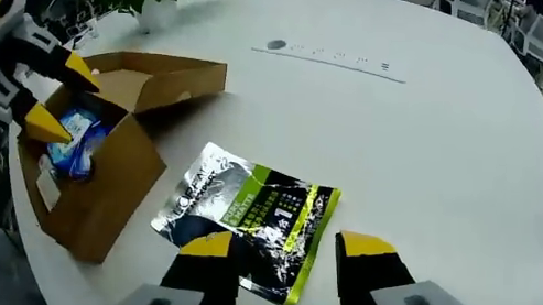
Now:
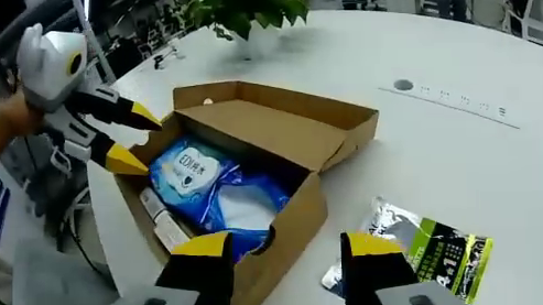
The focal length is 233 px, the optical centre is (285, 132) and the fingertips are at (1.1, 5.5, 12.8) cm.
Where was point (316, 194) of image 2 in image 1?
[138, 135]
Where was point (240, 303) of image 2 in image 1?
[76, 240]
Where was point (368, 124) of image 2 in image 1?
[199, 73]
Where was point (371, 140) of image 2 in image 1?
[220, 92]
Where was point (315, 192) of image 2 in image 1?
[135, 132]
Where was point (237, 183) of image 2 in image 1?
[95, 136]
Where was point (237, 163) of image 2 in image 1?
[98, 119]
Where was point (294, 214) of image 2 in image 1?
[115, 151]
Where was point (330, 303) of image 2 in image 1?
[158, 245]
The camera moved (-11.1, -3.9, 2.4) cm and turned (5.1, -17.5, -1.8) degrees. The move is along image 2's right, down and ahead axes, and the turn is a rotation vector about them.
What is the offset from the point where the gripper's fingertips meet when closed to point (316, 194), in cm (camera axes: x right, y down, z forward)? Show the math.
Same point in image 1: (138, 135)
Lens distortion: too large to triangulate
Depth: about 21.0 cm
Right of the camera: about 2.9 cm
Down from the camera: about 5.7 cm
From the fingertips = (right, down, depth) - fingertips = (2.9, 5.7, 21.0) - (1.1, 5.5, 12.8) = (1.8, 0.2, 8.2) cm
Between the fingers? no
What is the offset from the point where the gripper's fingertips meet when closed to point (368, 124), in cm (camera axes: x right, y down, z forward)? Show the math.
Same point in image 1: (199, 73)
Lens distortion: too large to triangulate
Depth: about 26.0 cm
Right of the camera: about 9.7 cm
Down from the camera: about -0.9 cm
From the fingertips = (right, down, depth) - fingertips = (9.7, -0.9, 26.0) - (1.1, 5.5, 12.8) = (8.6, -6.4, 13.2) cm
Between the fingers? no
